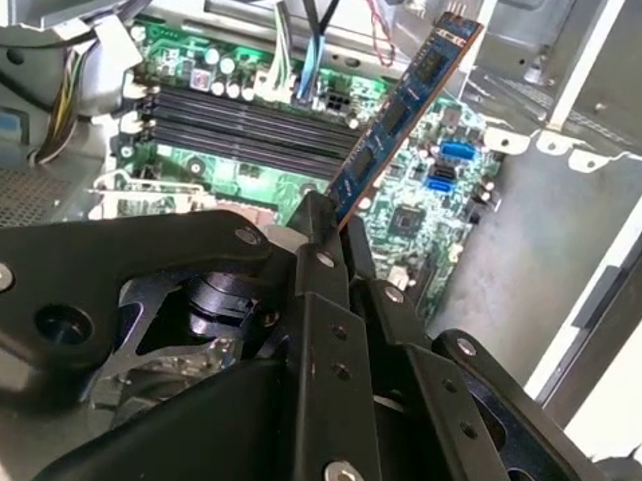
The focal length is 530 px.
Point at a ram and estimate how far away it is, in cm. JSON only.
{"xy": [406, 102], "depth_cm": 14.4}
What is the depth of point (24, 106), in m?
0.327
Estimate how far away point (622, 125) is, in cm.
24.9
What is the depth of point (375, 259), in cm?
38.2
